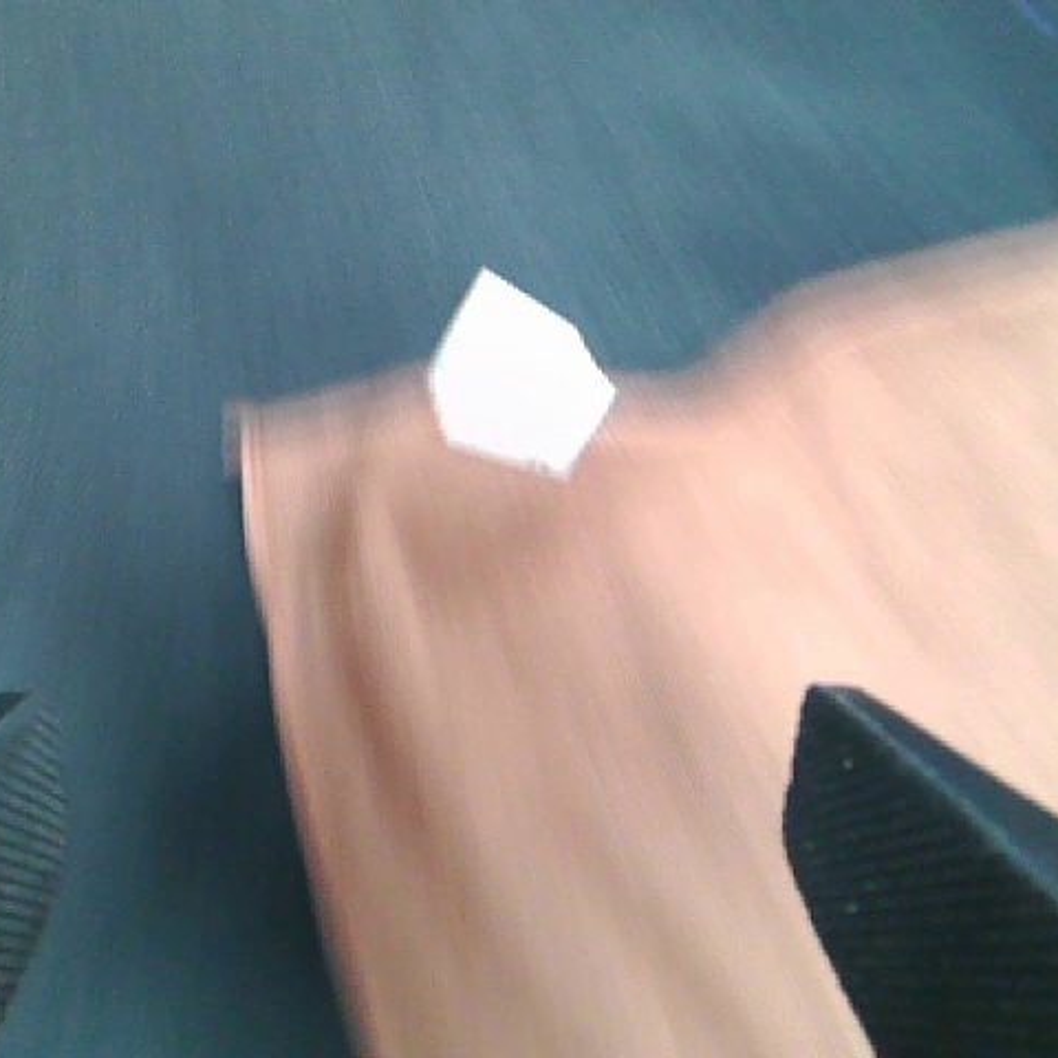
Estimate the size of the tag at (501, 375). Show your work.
Actual span ≈ 4.4 cm
Edges: (442, 340), (595, 431)
Span in the image = √((595 - 442)² + (431 - 340)²) = 178 px
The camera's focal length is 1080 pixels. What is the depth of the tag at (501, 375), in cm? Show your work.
Depth = focal length × actual span / span in the image = 1080 × 4.4 / 178 = 26.7 cm
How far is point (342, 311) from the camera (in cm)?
27.4
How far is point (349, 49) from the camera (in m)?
0.304
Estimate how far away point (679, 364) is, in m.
0.270
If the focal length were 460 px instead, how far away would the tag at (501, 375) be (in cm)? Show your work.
Depth = focal length × actual span / span in the image = 460 × 4.4 / 178 = 11.4 cm
